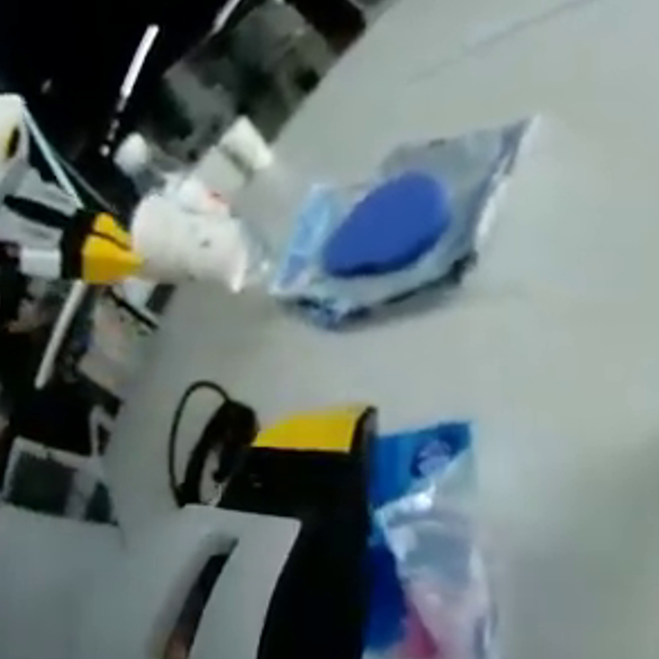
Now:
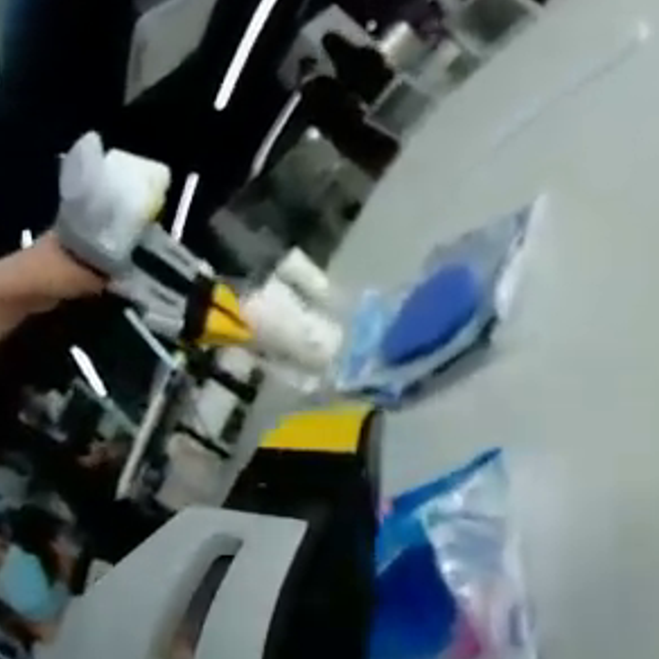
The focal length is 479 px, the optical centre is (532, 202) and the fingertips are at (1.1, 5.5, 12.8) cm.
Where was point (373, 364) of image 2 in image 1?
[313, 272]
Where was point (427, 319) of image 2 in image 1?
[384, 233]
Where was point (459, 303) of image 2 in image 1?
[424, 222]
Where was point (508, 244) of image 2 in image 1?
[492, 169]
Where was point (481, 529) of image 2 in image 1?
[448, 529]
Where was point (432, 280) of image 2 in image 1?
[392, 186]
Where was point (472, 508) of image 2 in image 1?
[440, 508]
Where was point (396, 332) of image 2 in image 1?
[344, 240]
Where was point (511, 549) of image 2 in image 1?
[479, 550]
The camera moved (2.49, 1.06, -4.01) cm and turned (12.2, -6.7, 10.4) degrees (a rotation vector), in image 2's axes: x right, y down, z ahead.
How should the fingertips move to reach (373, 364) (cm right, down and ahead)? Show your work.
In image 1: (313, 272)
Lens distortion: too large to triangulate
Estimated depth ≈ 34.2 cm
Right of the camera ≈ -12.3 cm
Down from the camera ≈ 12.6 cm
From the fingertips = (right, down, depth) − fingertips = (-12.3, 12.6, 34.2) − (1.1, 5.5, 12.8) = (-13.4, 7.1, 21.4) cm
Between the fingers? no
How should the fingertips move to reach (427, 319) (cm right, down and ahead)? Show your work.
In image 1: (384, 233)
Lens distortion: too large to triangulate
Estimated depth ≈ 31.7 cm
Right of the camera ≈ -7.2 cm
Down from the camera ≈ 8.0 cm
From the fingertips = (right, down, depth) − fingertips = (-7.2, 8.0, 31.7) − (1.1, 5.5, 12.8) = (-8.3, 2.5, 18.9) cm
Between the fingers? no
